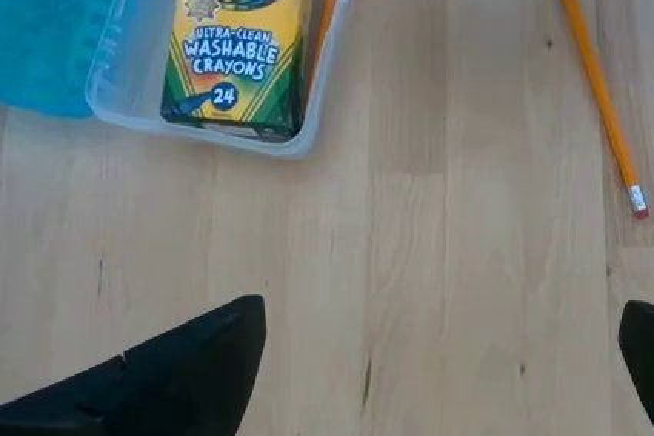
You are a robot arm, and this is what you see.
Which side edge of the frame is the blue lid farthest from: left or right?

Right.

Would someone who claims the blue lid lies right of the image centre be mistaken?

Yes.

